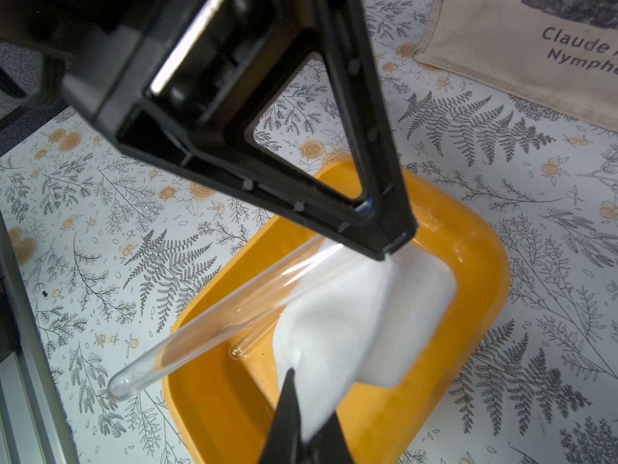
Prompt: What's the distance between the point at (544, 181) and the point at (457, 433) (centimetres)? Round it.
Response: 23cm or so.

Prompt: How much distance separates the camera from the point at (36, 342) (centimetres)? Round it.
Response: The camera is 28cm from the point at (36, 342).

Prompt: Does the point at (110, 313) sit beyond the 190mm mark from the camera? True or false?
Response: True.

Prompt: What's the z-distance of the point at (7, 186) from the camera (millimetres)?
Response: Its depth is about 396mm.

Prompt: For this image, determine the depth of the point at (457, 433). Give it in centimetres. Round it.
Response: Estimated at 20cm.

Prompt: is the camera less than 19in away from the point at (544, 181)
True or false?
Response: True.

